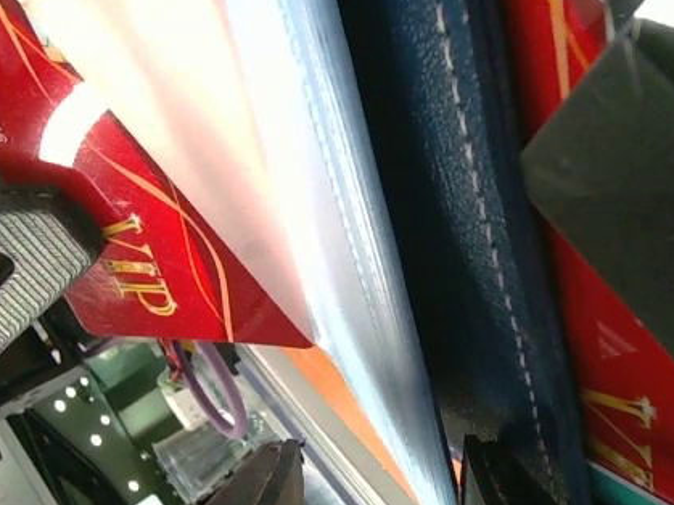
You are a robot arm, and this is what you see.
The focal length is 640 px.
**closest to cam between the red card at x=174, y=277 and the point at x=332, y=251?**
The point at x=332, y=251, by the look of it.

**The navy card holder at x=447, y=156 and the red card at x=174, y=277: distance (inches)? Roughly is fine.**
3 inches or so.

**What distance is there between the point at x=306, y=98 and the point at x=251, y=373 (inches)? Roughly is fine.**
Roughly 12 inches.

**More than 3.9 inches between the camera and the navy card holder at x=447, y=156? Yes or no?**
No

